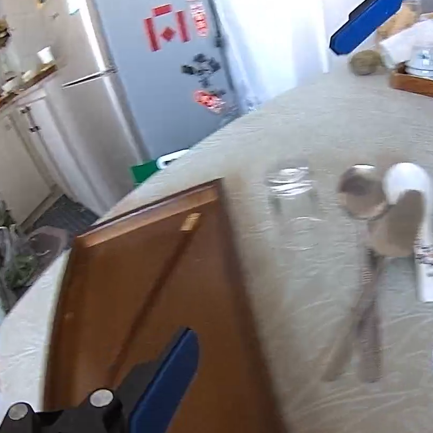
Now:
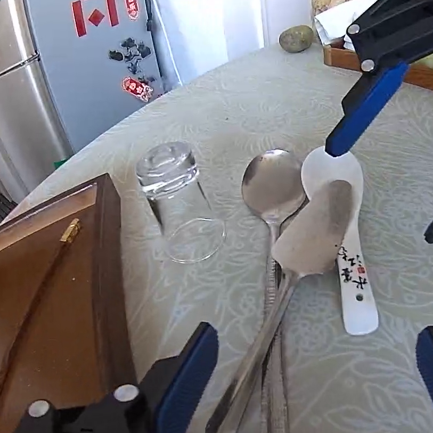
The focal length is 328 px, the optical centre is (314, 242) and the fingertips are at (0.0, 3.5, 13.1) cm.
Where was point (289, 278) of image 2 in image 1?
[380, 261]
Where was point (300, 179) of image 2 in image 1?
[384, 189]
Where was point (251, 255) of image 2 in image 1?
[349, 245]
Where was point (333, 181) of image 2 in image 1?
[409, 191]
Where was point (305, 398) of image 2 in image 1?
[392, 345]
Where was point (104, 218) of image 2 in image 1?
[223, 213]
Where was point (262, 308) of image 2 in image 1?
[360, 281]
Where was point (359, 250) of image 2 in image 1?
[431, 241]
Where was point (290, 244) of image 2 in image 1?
[378, 236]
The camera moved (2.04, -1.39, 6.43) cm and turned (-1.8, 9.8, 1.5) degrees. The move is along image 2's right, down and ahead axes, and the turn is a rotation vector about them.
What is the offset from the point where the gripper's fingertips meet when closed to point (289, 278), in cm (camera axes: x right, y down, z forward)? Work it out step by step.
In image 1: (380, 261)
Lens distortion: small
Without the rotation = (380, 261) rotated by (1.8, -9.8, -1.5) degrees = (323, 249)
Disparity in x = 323 - 289 = 34 px
Pixels from centre = 323 - 314 = 9 px
Depth = (focal length × move right - pixels from centre × move ahead) / disparity = (328 × 2.04 - 9 × 6.43) / 34 = (669.12 - 57.87) / 34 = 611.25 / 34 = 18.0 cm
Right of the camera = (x - centre x) × depth / focal length = (289 - 314) × 18.0 / 328 = -1.4 cm
Down from the camera = (y - centre y) × depth / focal length = (278 - 242) × 18.0 / 328 = 2.0 cm
From the fingertips = (right, down, depth) - fingertips = (-1.4, 2.0, 18.0) - (0.0, 3.5, 13.1) = (-1.4, -1.5, 4.9) cm
Between the fingers? no
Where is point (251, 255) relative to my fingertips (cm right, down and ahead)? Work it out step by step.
In image 1: (349, 245)
Lens distortion: small
Without the rotation = (349, 245) rotated by (1.8, -9.8, -1.5) degrees = (293, 234)
Disparity in x = 293 - 251 = 42 px
Pixels from centre = 293 - 314 = -21 px
Depth = (focal length × move right - pixels from centre × move ahead) / disparity = (328 × 2.04 - (-21) × 6.43) / 42 = (669.12 - (-135.03)) / 42 = 804.15 / 42 = 19.1 cm
Right of the camera = (x - centre x) × depth / focal length = (251 - 314) × 19.1 / 328 = -3.7 cm
Down from the camera = (y - centre y) × depth / focal length = (255 - 242) × 19.1 / 328 = 0.8 cm
From the fingertips = (right, down, depth) - fingertips = (-3.7, 0.8, 19.1) - (0.0, 3.5, 13.1) = (-3.7, -2.7, 6.0) cm
Between the fingers? no
